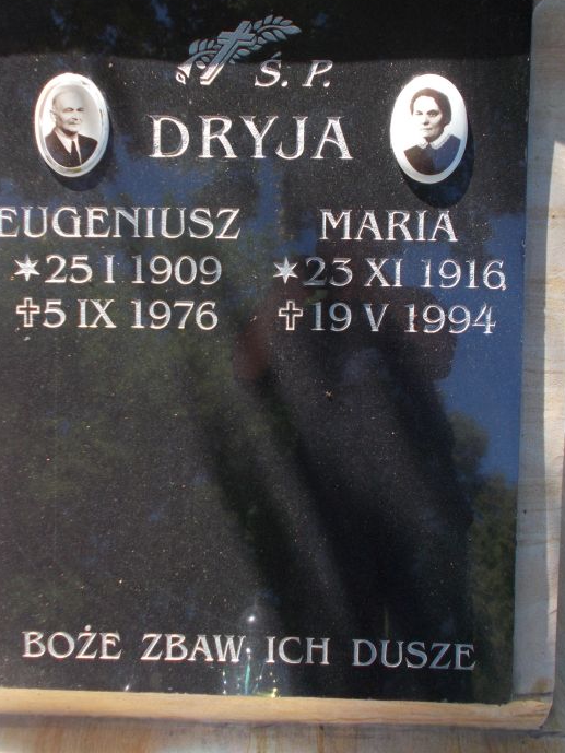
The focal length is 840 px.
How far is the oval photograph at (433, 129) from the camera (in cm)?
91.2
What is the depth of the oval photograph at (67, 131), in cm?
92.5
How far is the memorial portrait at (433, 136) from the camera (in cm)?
91.2
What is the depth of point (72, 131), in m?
0.919
